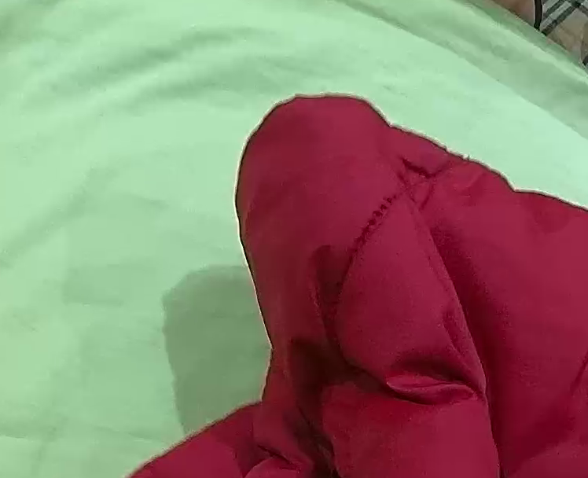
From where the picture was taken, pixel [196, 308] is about 21 cm away.
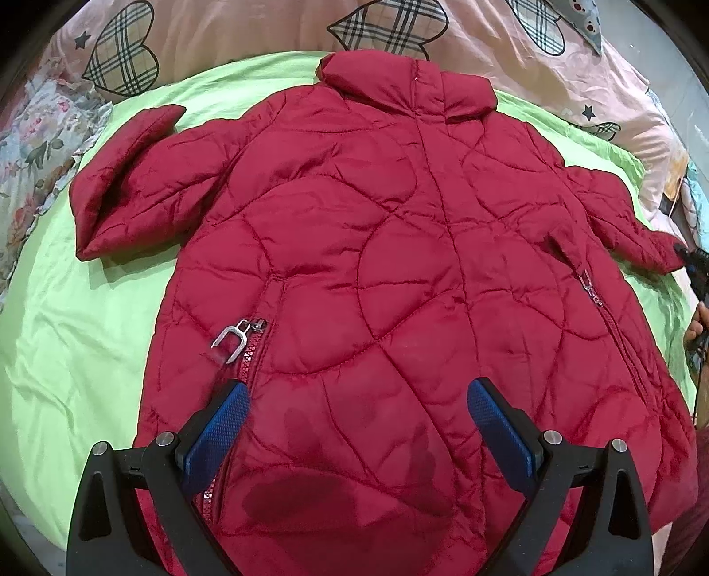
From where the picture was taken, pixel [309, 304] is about 20 cm away.
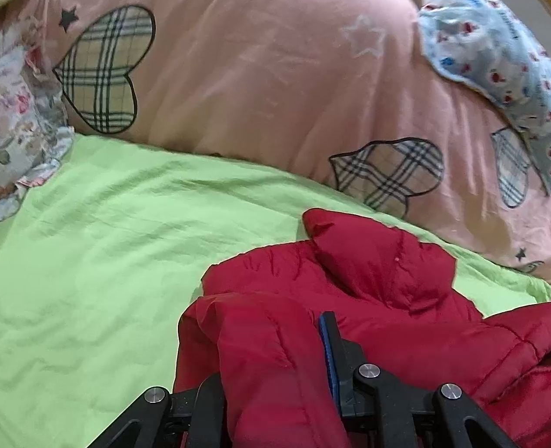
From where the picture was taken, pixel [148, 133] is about 40 cm away.
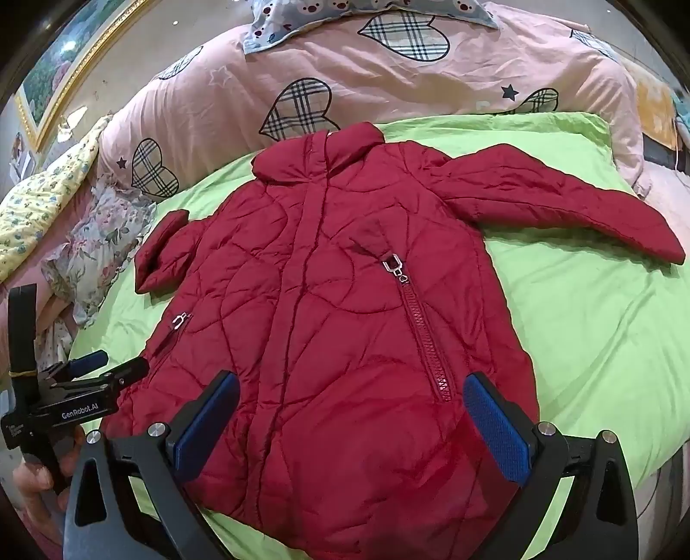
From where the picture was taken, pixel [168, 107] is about 40 cm away.
